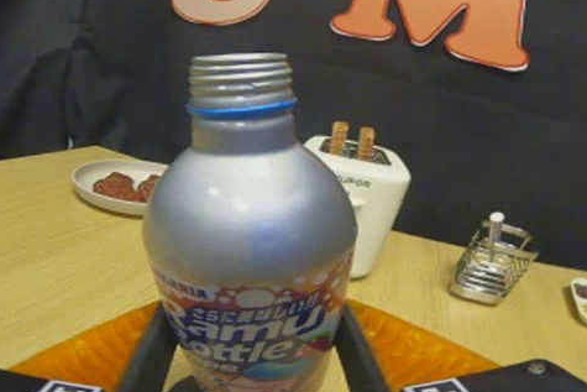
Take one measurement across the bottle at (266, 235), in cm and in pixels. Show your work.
Real size ≈ 5.9 cm
Edge pixels: (147, 213), (353, 252)
Size in the image = √((353 − 147)² + (252 − 213)²) = 210 px
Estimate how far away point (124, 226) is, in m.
0.49
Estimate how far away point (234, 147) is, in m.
0.10
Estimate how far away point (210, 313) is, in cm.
10.6
